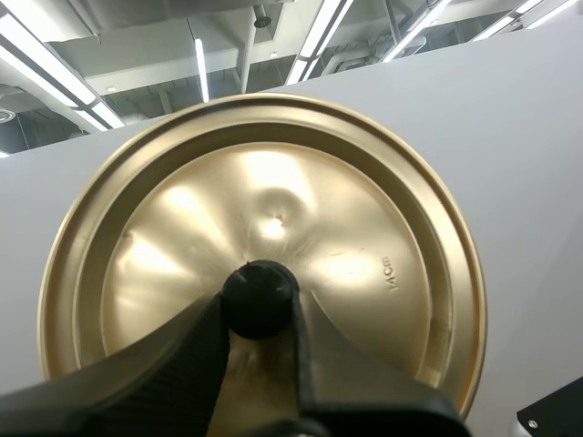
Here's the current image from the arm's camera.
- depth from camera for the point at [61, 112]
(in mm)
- 2468 mm
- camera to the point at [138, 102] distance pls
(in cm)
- 316.0 cm
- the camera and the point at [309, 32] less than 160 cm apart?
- nope
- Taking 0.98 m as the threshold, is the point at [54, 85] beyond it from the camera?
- yep
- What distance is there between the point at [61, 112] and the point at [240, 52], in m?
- 1.452 m
